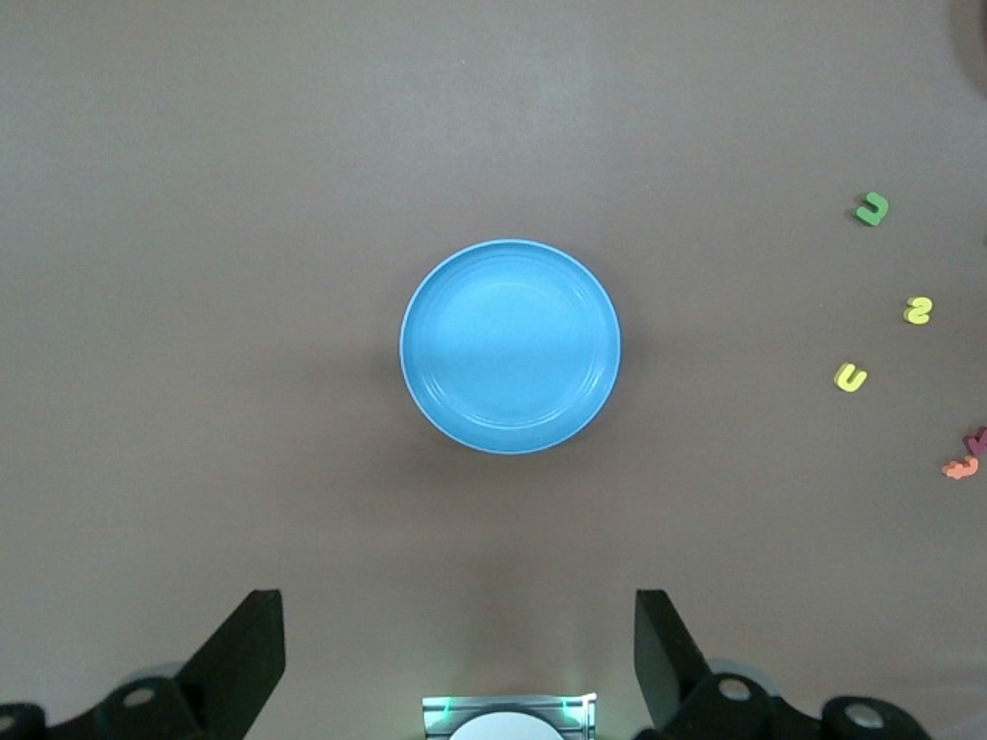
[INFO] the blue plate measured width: 19.6 centimeters
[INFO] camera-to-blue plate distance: 54.9 centimeters
